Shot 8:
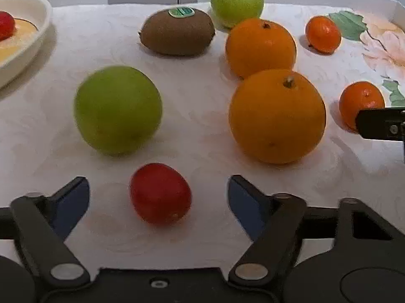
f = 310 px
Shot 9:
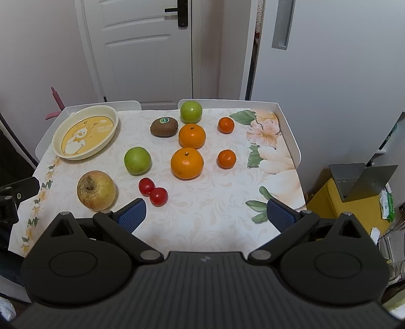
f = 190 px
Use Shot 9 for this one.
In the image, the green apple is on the left.
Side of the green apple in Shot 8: left.
